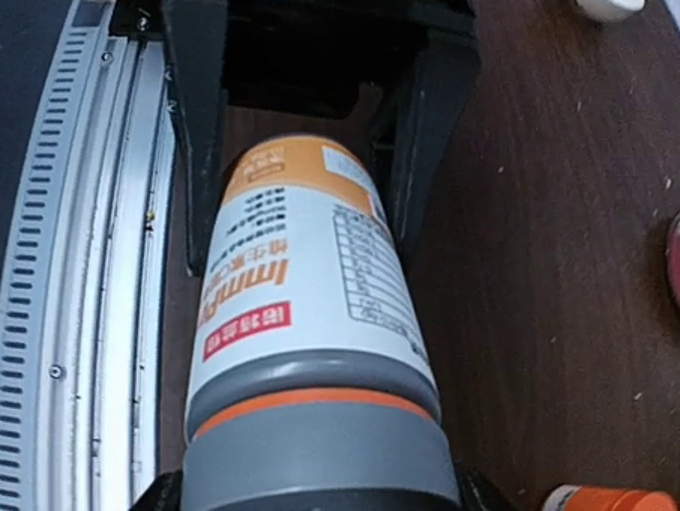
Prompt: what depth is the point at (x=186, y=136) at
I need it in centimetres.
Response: around 13.0 centimetres

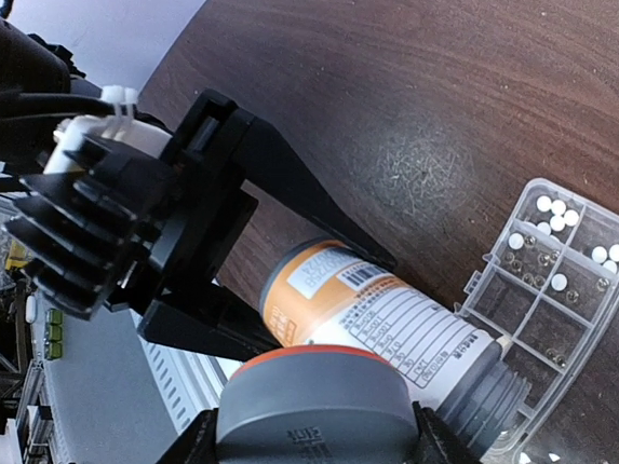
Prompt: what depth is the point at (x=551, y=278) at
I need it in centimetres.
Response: around 15.5 centimetres

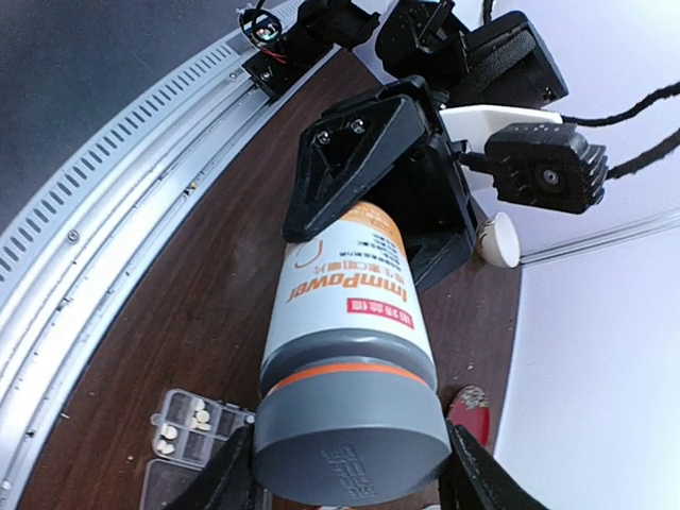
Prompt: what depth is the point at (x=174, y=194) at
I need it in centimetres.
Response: around 33.2 centimetres

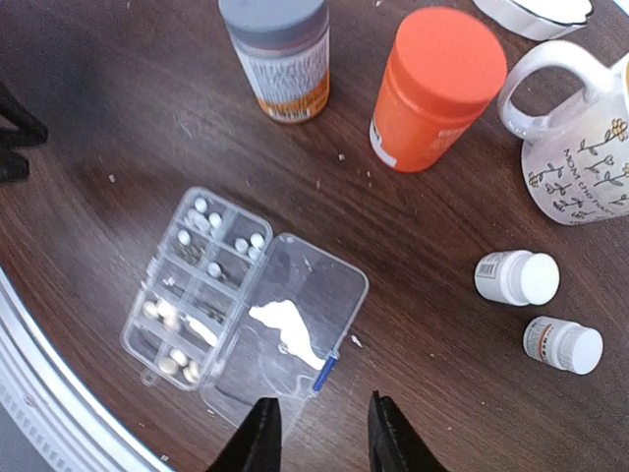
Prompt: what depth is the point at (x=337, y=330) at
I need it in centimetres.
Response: around 21.4 centimetres

